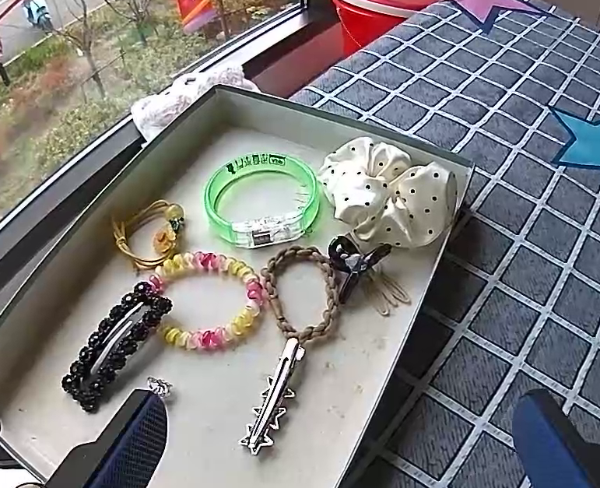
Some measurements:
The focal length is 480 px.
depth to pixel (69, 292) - 11.2 inches
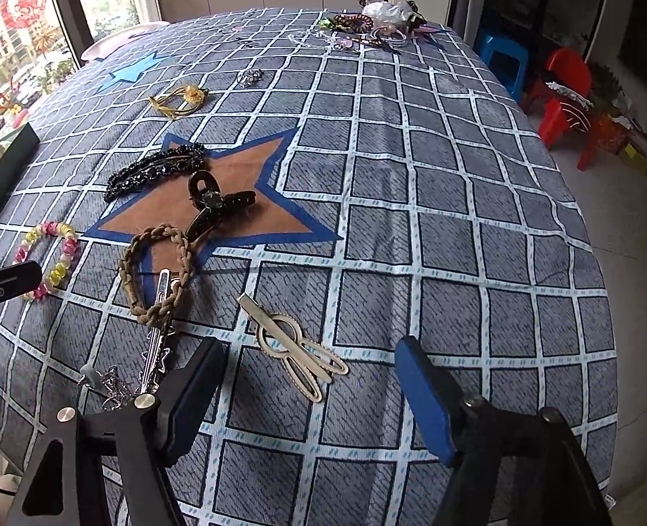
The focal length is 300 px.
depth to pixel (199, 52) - 11.8 inches
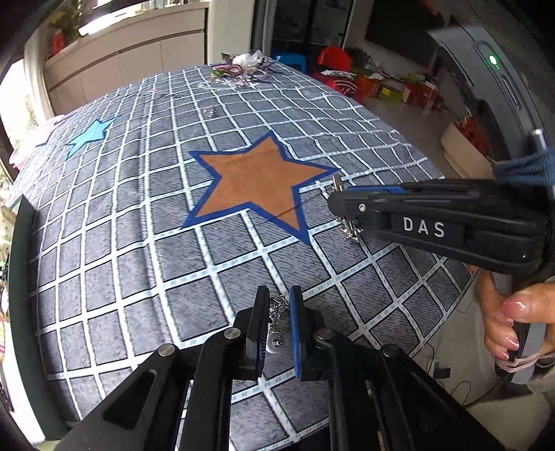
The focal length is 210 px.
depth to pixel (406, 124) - 66.1 inches
